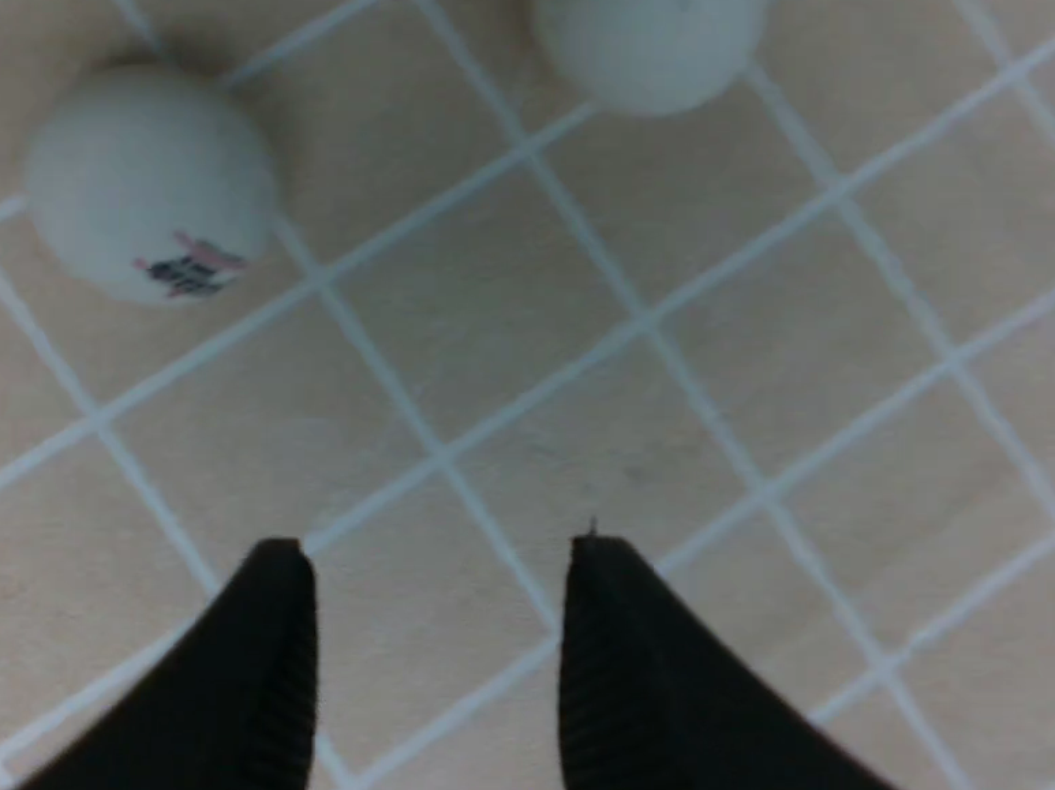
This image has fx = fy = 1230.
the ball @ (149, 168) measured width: 38 mm
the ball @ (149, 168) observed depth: 184 mm
